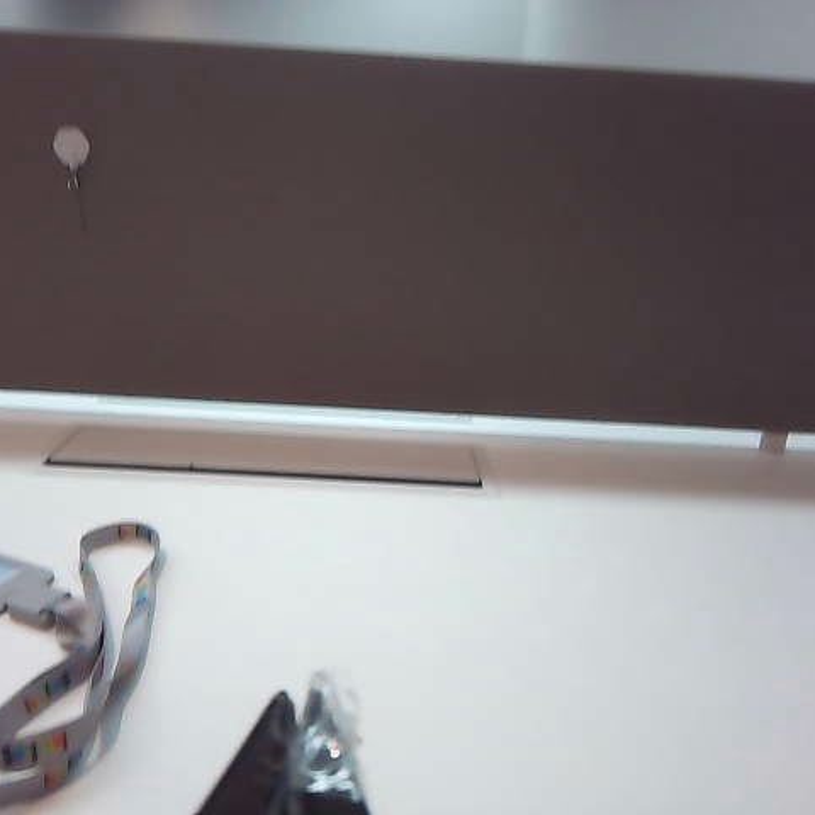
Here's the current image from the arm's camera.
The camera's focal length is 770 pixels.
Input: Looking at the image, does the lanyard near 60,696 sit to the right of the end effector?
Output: No.
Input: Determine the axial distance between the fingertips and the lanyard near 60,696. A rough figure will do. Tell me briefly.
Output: 18 centimeters from the fingertips.
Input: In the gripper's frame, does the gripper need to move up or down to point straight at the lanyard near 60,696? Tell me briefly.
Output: Move down.
